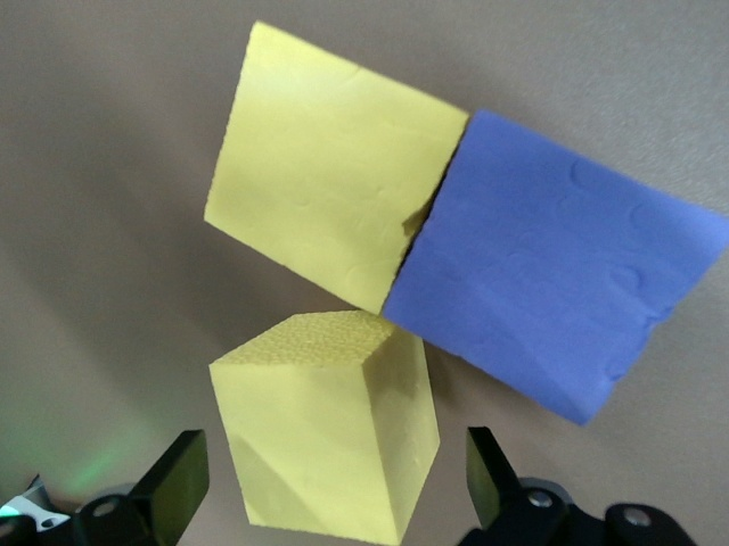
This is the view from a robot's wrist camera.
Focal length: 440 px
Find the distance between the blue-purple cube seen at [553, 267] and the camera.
Somewhere near 10.1 centimeters.

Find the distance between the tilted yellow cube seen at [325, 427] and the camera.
Somewhere near 13.4 centimeters.

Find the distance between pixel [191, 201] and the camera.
Somewhere near 20.7 centimeters.

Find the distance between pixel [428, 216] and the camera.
Somewhere near 10.9 centimeters.

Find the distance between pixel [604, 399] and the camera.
Somewhere near 10.4 centimeters.

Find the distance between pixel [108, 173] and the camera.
Somewhere near 22.1 centimeters.

